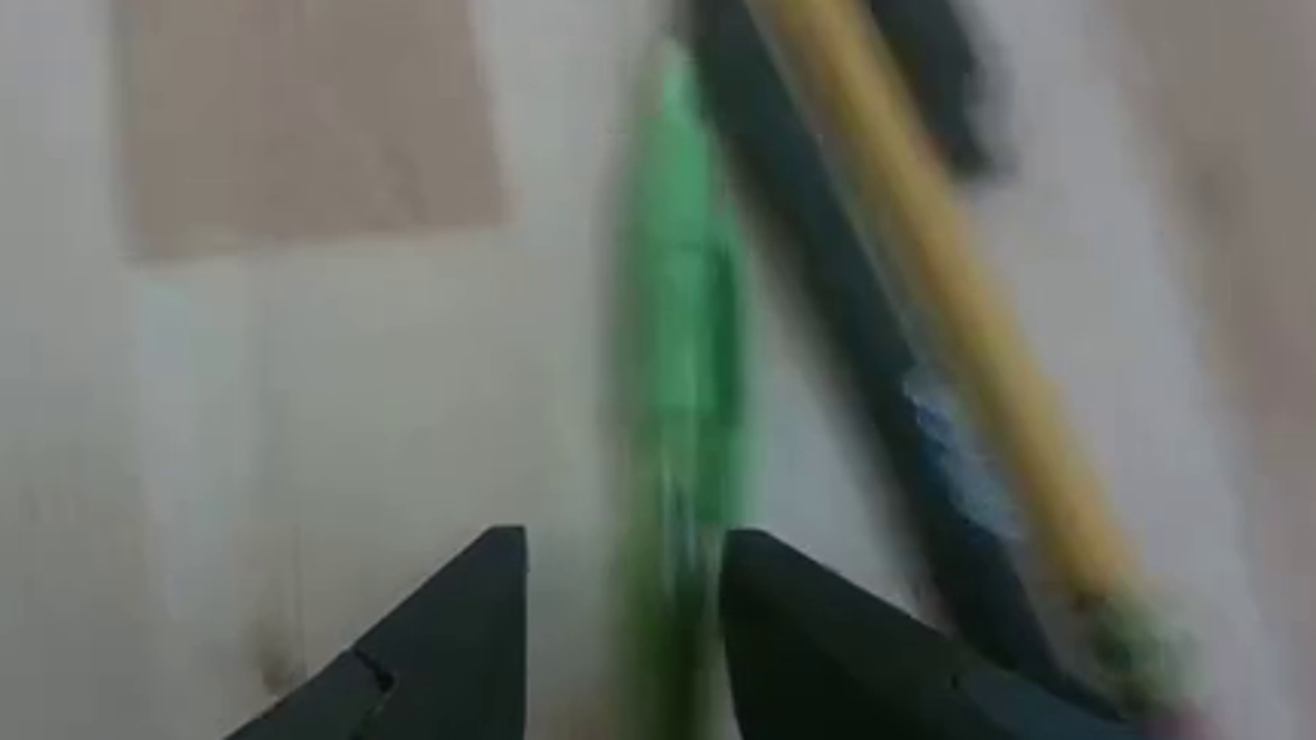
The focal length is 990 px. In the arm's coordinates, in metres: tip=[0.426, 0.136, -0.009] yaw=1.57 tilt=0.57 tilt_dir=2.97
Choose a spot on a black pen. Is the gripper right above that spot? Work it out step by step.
Black pen: pixel (866, 376)
Spot straight below the gripper: (627, 567)
Error right in the image ≈ 0.030 m
Error up in the image ≈ 0.022 m
Image right, in the arm's axes = (cos(yaw), sin(yaw)) = (cos(1.57), sin(1.57)) = (0.001, 1.000)
Image up, in the arm's axes = (-sin(yaw), cos(yaw)) = (-1.000, 0.001)
Move = error right * image right + error up * image up = 0.030 * (0.001, 1.000) + 0.022 * (-1.000, 0.001) = (-0.022, 0.030) m
Target = tip + move = (0.426, 0.136) + (-0.022, 0.030) = (0.404, 0.166) m
Length of the move = sqrt((-0.022)^2 + 0.030^2) = 0.037 m
Lined up (within 0.02 m)? 0.037 >= 0.02, so no
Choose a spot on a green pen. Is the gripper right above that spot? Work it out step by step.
Green pen: pixel (680, 391)
Spot straight below the gripper: (627, 567)
Error right in the image ≈ 0.006 m
Error up in the image ≈ 0.019 m
Image right, in the arm's axes = (cos(yaw), sin(yaw)) = (cos(1.57), sin(1.57)) = (0.001, 1.000)
Image up, in the arm's axes = (-sin(yaw), cos(yaw)) = (-1.000, 0.001)
Move = error right * image right + error up * image up = 0.006 * (0.001, 1.000) + 0.019 * (-1.000, 0.001) = (-0.019, 0.006) m
Target = tip + move = (0.426, 0.136) + (-0.019, 0.006) = (0.407, 0.142) m
Length of the move = sqrt((-0.019)^2 + 0.006^2) = 0.01992 m
Lined up (within 0.02 m)? 0.01992 < 0.02, so yes
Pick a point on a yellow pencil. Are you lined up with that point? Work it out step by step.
Yellow pencil: pixel (930, 239)
Spot straight below the gripper: (627, 567)
Error right in the image ≈ 0.040 m
Error up in the image ≈ 0.040 m
Image right, in the arm's axes = (cos(yaw), sin(yaw)) = (cos(1.57), sin(1.57)) = (0.001, 1.000)
Image up, in the arm's axes = (-sin(yaw), cos(yaw)) = (-1.000, 0.001)
Move = error right * image right + error up * image up = 0.040 * (0.001, 1.000) + 0.040 * (-1.000, 0.001) = (-0.040, 0.040) m
Target = tip + move = (0.426, 0.136) + (-0.040, 0.040) = (0.386, 0.176) m
Length of the move = sqrt((-0.040)^2 + 0.040^2) = 0.057 m
Lined up (within 0.02 m)? 0.057 >= 0.02, so no
